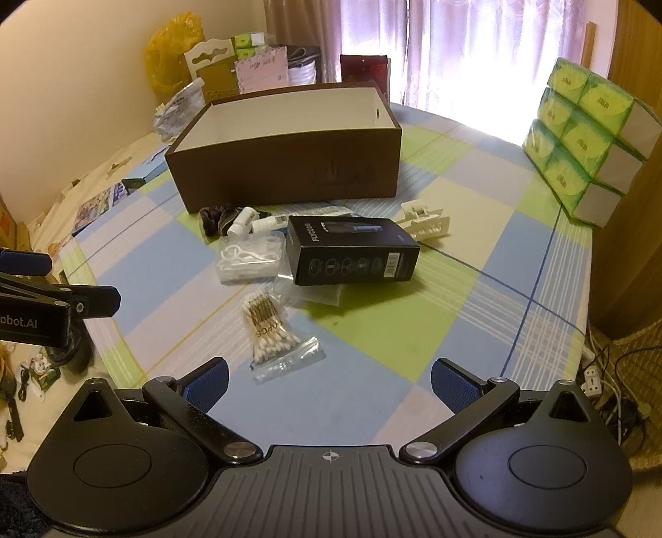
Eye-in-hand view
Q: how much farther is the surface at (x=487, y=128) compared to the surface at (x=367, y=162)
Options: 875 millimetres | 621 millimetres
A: 875 millimetres
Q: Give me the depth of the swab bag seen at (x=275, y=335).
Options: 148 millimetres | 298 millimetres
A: 298 millimetres
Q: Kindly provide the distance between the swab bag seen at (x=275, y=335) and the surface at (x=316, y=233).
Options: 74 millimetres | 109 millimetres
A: 109 millimetres
